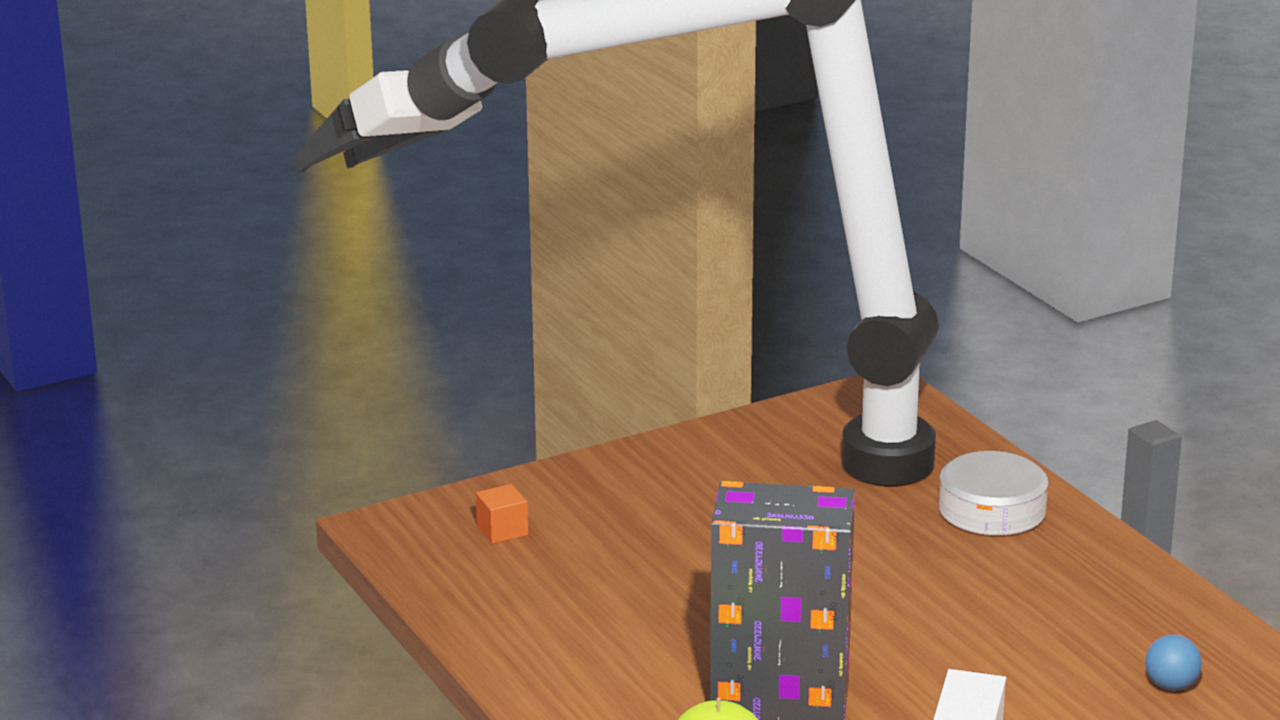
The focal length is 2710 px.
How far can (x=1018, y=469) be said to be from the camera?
216.1 cm

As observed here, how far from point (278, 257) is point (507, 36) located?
2.52 m

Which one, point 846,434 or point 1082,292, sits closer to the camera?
point 846,434

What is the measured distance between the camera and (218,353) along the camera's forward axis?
4.20 m

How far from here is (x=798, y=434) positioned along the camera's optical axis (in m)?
2.29

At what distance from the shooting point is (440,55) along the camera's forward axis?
6.984 ft

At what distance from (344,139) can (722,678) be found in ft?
1.95

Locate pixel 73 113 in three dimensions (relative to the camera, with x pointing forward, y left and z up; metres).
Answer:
(5.108, 1.067, 0.464)

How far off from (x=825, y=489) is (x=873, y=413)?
0.33m

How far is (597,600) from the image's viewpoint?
2.06 metres

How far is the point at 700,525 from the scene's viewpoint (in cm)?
215.5

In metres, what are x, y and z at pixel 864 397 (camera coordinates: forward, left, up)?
(2.205, -0.182, -0.030)

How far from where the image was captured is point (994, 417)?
4.00 metres

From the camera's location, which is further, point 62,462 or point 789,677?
point 62,462

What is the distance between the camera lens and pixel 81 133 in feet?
16.46

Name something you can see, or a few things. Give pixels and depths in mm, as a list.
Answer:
- ball (1173, 662): 1918 mm
- box (782, 599): 1860 mm

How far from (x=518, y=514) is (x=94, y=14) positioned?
146.33 inches
